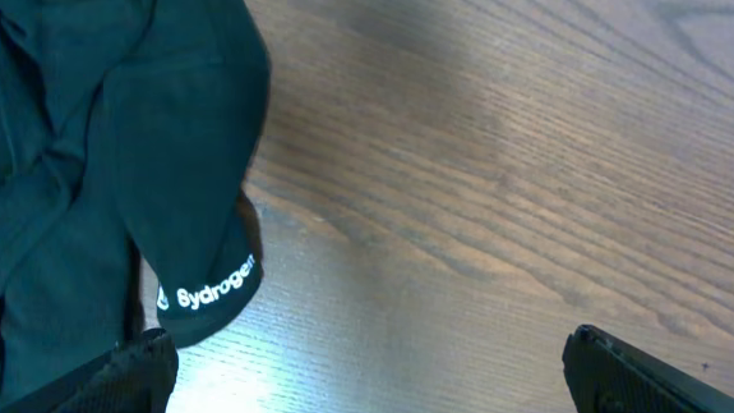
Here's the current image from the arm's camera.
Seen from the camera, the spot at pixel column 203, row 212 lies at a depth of two hundred thirty-four millimetres.
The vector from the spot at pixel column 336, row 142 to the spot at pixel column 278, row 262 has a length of eighty-seven millimetres.
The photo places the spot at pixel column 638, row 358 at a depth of seventy-six millimetres.
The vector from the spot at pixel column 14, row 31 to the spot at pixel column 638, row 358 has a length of three hundred nineteen millimetres.
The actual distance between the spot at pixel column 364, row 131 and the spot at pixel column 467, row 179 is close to eighty millimetres.
